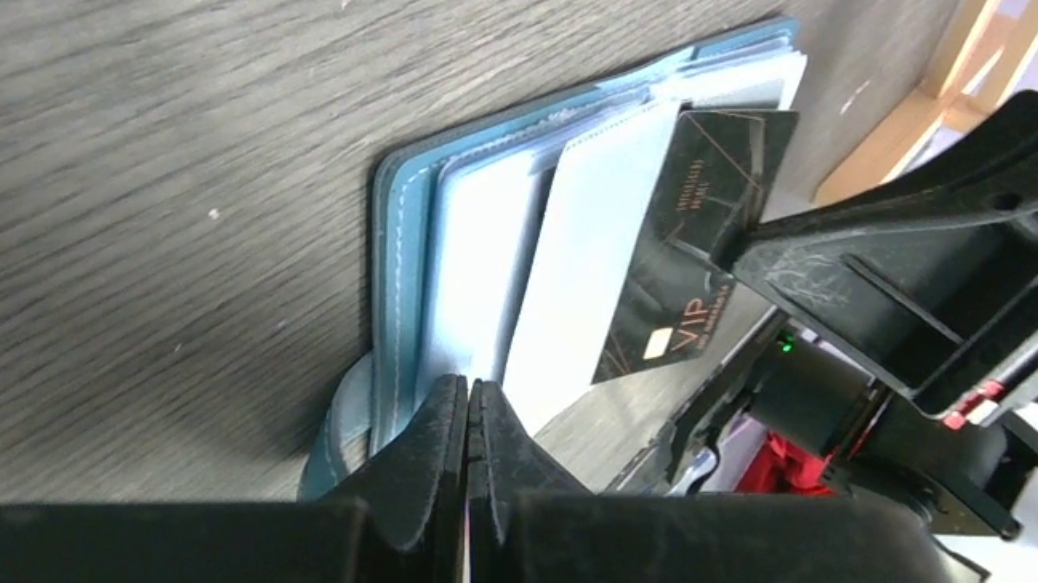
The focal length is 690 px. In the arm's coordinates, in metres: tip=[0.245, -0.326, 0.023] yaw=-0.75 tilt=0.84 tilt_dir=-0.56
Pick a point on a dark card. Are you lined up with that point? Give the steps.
Dark card: at (726, 149)
Going straight down, the gripper lands at: (432, 364)
Error right in the image ≈ 0.095 m
Error up in the image ≈ 0.020 m
Image right, in the arm's axes = (cos(yaw), sin(yaw)) = (cos(-0.75), sin(-0.75)) = (0.732, -0.682)
Image up, in the arm's axes = (-sin(yaw), cos(yaw)) = (0.682, 0.732)
Move = error right × image right + error up × image up = 0.095 × (0.732, -0.682) + 0.020 × (0.682, 0.732) = (0.083, -0.050) m
New position = tip + move = (0.245, -0.326) + (0.083, -0.050) = (0.328, -0.376) m
Distance to move = √(0.083² + (-0.050)²) = 0.097 m
Lined up (within 0.02 m)? 0.097 ≥ 0.02, so no
